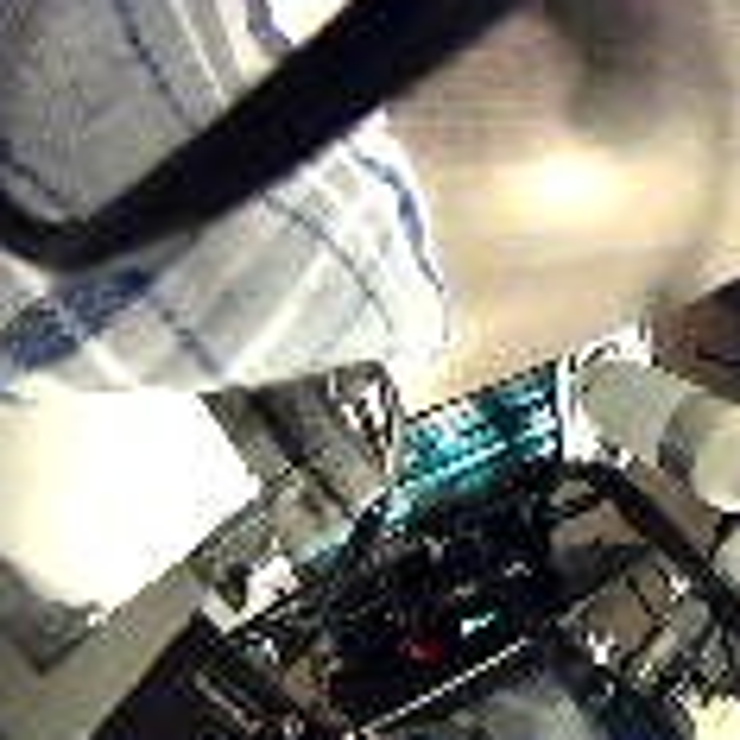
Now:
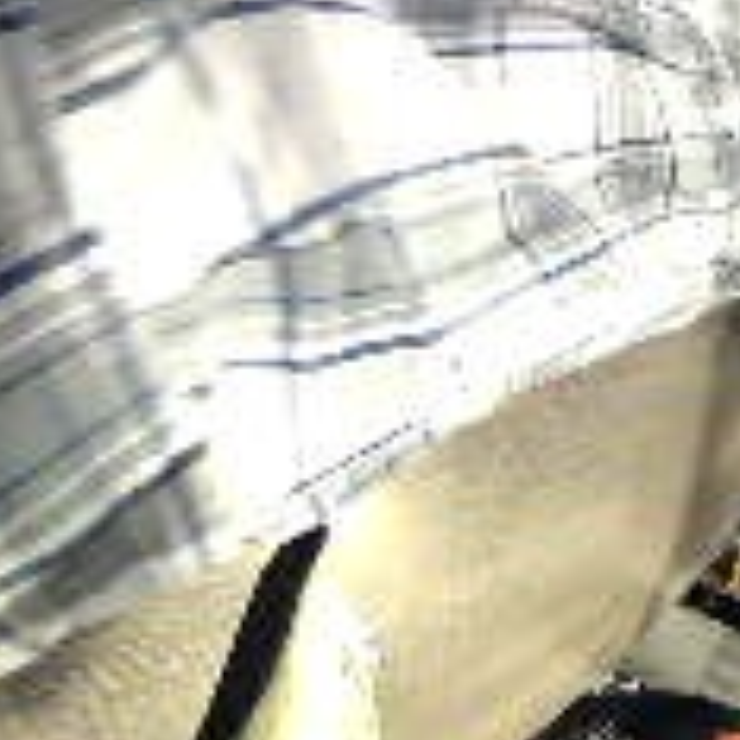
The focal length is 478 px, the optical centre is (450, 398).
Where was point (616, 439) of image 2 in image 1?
[437, 106]
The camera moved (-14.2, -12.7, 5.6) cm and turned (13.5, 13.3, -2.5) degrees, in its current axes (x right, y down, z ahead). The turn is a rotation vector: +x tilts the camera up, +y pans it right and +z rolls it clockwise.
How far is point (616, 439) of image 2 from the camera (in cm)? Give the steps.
In image 1: (437, 106)
Lens distortion: too large to triangulate
Depth by eye ≈ 21.9 cm
